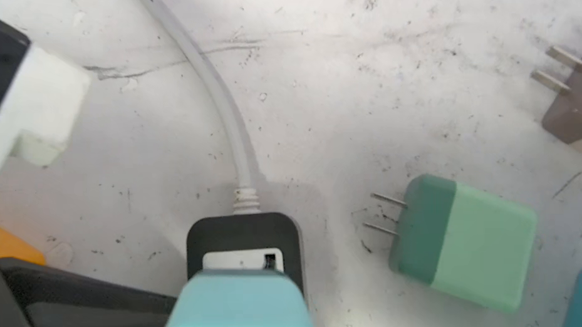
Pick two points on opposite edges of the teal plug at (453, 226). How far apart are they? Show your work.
Actual span: about 4.0 cm
Endpoints: (433, 287), (468, 186)
Span in the image = sqrt((468 - 433)^2 + (287 - 186)^2) = 107 px
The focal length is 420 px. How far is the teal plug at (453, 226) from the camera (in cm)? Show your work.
Distance from the camera = focal length * actual span / span in the image = 420 * 4.0 / 107 = 15.7 cm
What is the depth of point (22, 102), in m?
0.116
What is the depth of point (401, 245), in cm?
17.4
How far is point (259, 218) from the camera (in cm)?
17.9
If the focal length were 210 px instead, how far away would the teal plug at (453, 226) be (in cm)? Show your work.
Distance from the camera = focal length * actual span / span in the image = 210 * 4.0 / 107 = 7.9 cm
